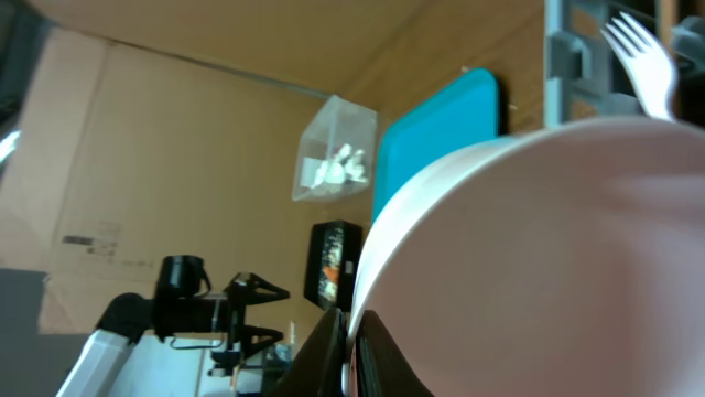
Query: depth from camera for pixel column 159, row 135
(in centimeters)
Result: 103.1cm
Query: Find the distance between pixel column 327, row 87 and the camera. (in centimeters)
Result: 105.1cm
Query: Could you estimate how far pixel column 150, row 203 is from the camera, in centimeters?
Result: 103.2cm
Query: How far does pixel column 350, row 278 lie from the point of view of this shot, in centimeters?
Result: 71.0cm
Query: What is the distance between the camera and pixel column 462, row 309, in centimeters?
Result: 12.5cm
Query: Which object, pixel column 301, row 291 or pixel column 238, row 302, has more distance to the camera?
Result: Pixel column 301, row 291
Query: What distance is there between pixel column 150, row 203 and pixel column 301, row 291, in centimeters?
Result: 51.3cm
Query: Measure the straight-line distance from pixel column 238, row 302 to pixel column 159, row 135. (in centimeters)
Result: 66.0cm
